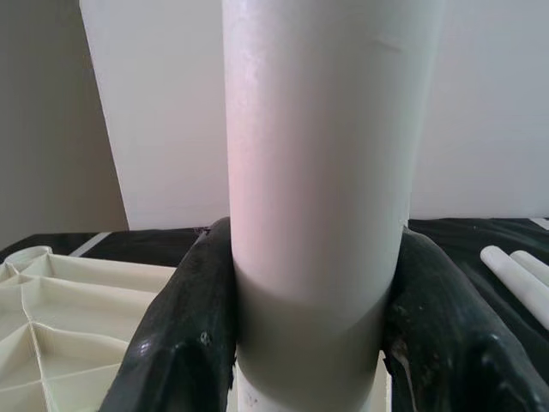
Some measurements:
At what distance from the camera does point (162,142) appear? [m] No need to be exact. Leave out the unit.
0.55

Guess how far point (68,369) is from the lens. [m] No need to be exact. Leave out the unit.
0.28

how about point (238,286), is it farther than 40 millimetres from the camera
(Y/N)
Y

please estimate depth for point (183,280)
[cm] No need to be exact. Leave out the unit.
6

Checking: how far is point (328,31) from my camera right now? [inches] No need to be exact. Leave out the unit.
2

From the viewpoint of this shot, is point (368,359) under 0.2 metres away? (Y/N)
Y

